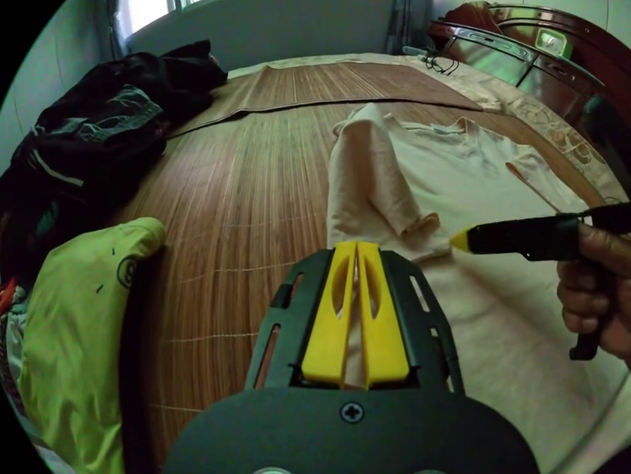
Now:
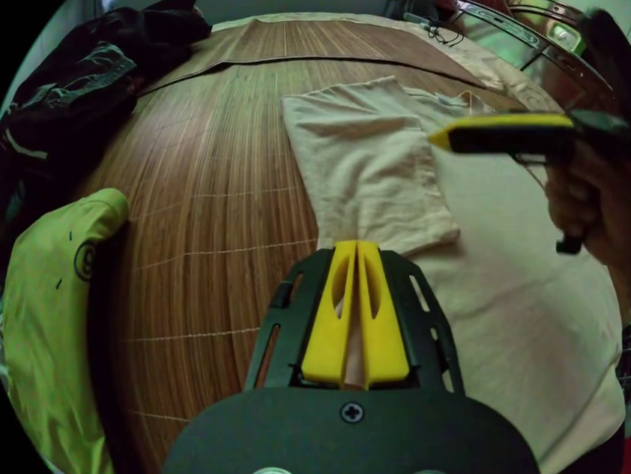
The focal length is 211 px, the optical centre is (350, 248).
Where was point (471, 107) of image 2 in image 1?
[466, 132]
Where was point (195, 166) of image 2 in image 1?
[223, 201]
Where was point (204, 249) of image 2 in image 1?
[231, 267]
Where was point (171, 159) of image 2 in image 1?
[202, 195]
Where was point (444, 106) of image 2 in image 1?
[439, 136]
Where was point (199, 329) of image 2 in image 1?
[223, 331]
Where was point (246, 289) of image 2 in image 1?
[265, 299]
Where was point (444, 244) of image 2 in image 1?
[443, 256]
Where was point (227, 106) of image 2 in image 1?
[248, 150]
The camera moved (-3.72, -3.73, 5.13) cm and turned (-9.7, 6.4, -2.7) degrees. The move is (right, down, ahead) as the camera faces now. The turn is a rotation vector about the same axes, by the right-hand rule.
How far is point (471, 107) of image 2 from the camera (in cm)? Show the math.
In image 1: (466, 132)
Lens distortion: too large to triangulate
Depth ~ 63.4 cm
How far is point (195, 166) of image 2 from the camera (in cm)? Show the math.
In image 1: (223, 201)
Lens distortion: too large to triangulate
Depth ~ 35.7 cm
